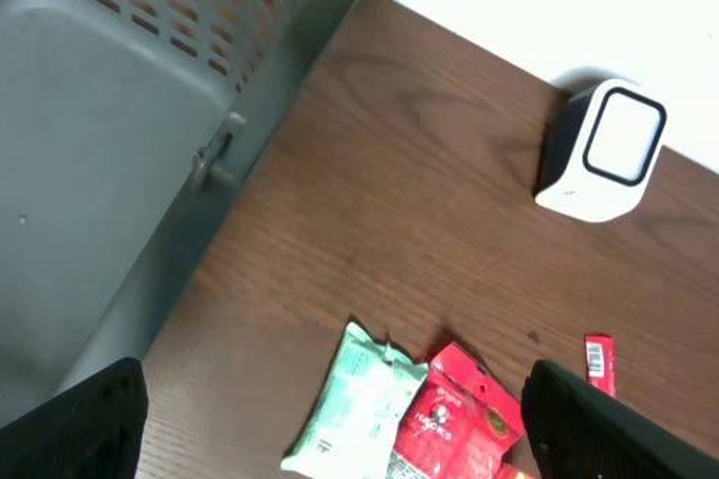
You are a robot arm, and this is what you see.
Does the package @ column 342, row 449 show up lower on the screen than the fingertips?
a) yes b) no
a) yes
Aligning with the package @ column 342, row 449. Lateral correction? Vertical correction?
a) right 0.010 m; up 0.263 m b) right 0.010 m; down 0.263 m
b) right 0.010 m; down 0.263 m
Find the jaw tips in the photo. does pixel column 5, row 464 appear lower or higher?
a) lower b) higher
a) lower
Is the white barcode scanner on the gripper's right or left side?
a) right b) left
a) right
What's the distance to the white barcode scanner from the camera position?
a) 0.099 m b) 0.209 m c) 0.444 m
c) 0.444 m
